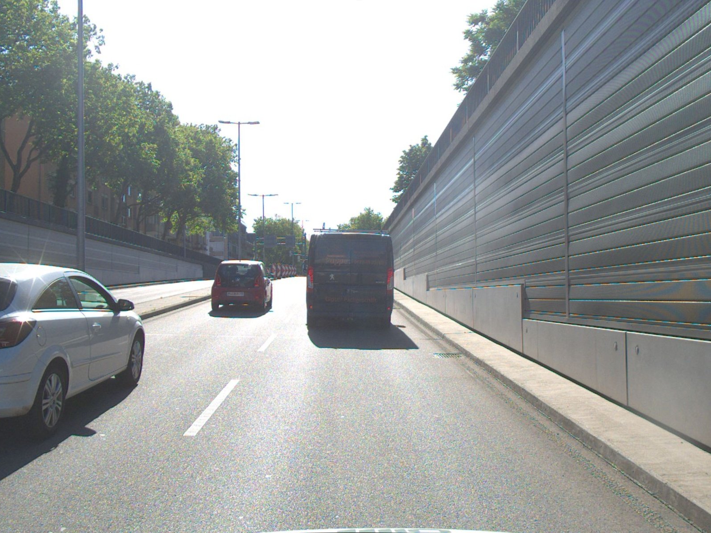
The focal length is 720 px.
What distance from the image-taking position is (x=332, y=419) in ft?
23.7

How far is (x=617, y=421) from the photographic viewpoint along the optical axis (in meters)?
6.53

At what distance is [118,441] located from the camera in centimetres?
609

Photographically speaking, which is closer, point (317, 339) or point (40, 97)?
point (317, 339)

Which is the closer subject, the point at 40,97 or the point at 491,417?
the point at 491,417

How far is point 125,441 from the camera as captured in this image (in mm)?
6189

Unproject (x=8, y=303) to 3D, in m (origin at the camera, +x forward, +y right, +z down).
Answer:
(5.62, -2.71, 0.28)

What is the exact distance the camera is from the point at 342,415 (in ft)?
23.9

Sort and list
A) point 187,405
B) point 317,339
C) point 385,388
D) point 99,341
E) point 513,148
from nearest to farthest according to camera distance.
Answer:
point 99,341
point 187,405
point 385,388
point 513,148
point 317,339

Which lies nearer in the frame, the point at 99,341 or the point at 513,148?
the point at 99,341

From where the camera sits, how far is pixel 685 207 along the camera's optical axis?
236 inches

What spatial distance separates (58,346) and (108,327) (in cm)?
134

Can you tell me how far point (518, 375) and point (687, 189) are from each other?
4014 millimetres

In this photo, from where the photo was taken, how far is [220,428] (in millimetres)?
6708

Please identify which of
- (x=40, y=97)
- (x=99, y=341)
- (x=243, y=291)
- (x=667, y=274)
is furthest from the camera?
(x=40, y=97)

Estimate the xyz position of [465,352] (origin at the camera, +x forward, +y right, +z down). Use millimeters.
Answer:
(12506, 1917, 1430)

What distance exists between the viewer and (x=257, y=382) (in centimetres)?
924

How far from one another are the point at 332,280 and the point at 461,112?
5.47 metres

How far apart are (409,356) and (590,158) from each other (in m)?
4.96

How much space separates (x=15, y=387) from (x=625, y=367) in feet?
18.1

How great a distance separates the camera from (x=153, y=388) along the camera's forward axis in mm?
8531

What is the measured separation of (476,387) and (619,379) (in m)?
2.22

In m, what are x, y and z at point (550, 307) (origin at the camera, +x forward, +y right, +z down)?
(9.77, 2.65, 0.53)
